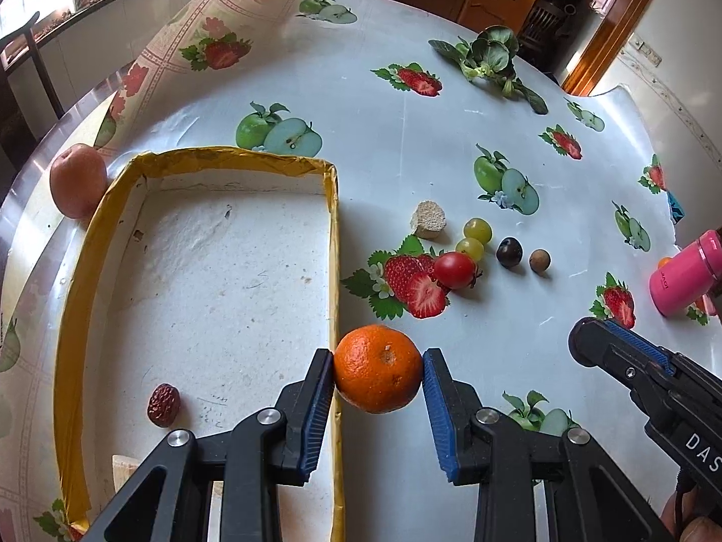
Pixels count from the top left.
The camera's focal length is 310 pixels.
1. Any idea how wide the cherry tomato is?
About 3.6 centimetres.
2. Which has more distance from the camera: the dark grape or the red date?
The dark grape.
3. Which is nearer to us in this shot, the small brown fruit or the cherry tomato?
The cherry tomato.
